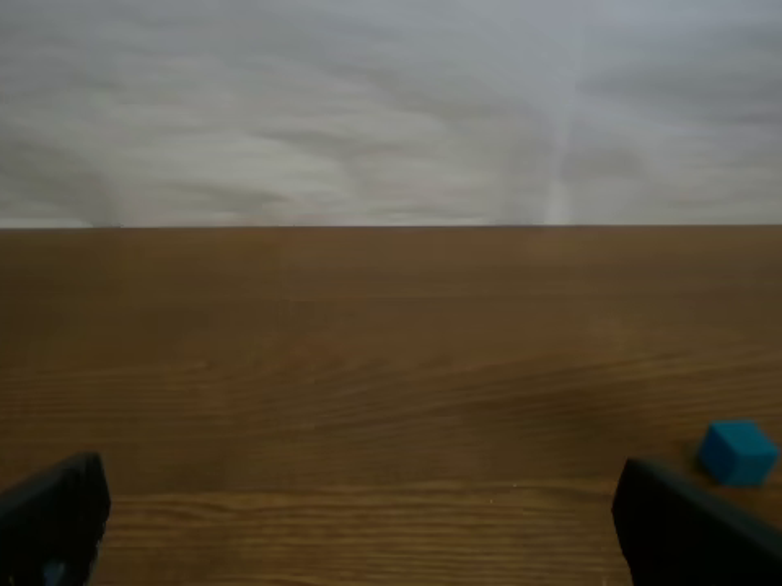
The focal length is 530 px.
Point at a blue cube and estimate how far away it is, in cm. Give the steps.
Position in the image: (737, 450)
Edges: (713, 476), (760, 429)
Size in the image = sqrt((760 - 713)**2 + (476 - 429)**2) = 66 px
Physical size ~ 3.9 cm
Depth = focal length * physical size / size in the image = 530 * 3.9 / 66 = 31.3 cm
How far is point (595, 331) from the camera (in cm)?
45.4
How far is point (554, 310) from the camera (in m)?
0.48
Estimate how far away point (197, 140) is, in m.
0.58
